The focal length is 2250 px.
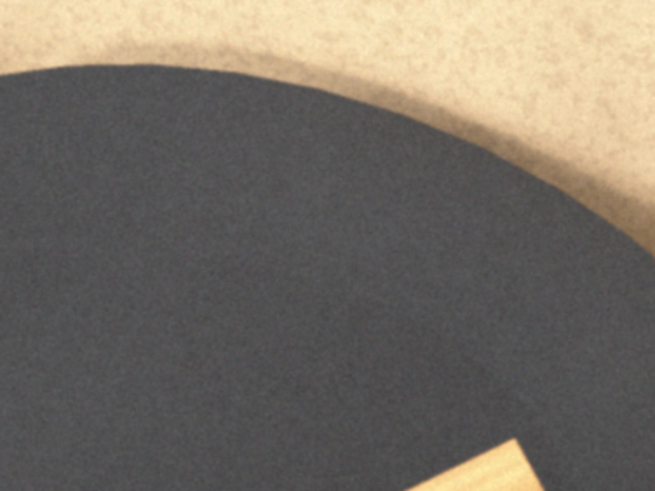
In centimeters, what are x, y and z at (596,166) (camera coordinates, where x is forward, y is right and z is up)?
(52.9, 6.3, 1.9)

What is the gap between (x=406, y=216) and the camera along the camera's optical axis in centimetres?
49.7

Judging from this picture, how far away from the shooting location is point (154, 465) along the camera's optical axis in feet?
1.404

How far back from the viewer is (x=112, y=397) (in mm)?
439

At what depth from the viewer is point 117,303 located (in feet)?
1.509

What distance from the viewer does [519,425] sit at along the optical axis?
466 millimetres

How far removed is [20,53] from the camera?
571 millimetres

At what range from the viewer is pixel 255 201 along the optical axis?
0.490 m

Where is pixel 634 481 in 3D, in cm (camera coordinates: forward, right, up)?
(45.7, 6.2, -4.8)

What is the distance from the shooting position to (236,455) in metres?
0.436

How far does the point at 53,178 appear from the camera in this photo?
47.3cm
